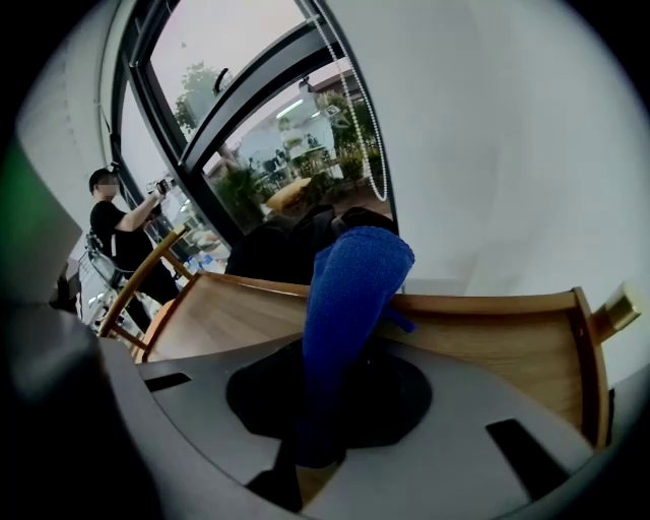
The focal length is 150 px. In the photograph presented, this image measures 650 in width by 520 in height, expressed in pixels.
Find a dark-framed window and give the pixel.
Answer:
(244, 91)

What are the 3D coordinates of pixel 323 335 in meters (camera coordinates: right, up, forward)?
(-0.004, -0.042, 0.077)

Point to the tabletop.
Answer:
(489, 334)

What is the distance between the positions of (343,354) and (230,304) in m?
0.197

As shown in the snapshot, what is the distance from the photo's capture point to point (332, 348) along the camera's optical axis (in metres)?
0.076

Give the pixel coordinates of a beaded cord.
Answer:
(359, 103)

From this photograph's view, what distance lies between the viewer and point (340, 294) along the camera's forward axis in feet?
0.247

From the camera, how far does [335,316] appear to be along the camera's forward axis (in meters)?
0.076

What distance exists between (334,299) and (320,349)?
0.101ft

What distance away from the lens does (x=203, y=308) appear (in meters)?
0.219

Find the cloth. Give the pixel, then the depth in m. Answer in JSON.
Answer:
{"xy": [345, 304], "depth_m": 0.075}

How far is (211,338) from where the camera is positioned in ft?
0.519

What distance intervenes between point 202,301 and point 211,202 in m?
0.719

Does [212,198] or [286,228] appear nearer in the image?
[286,228]

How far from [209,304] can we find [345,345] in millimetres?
263

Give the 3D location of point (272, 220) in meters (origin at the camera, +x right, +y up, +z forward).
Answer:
(-0.179, 0.113, 0.440)

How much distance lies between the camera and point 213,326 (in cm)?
17.4

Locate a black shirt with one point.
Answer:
(113, 229)

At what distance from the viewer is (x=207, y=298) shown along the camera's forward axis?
0.238 meters

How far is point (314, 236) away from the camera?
15.69 inches
